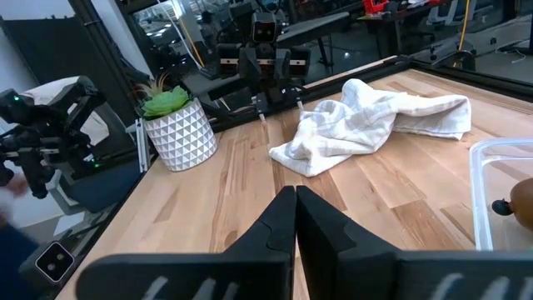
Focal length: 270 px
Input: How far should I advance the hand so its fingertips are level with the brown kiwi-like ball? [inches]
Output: 3.8
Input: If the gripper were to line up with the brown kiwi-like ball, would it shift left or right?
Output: right
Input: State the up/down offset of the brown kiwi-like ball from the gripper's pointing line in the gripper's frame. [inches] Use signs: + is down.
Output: 2.5
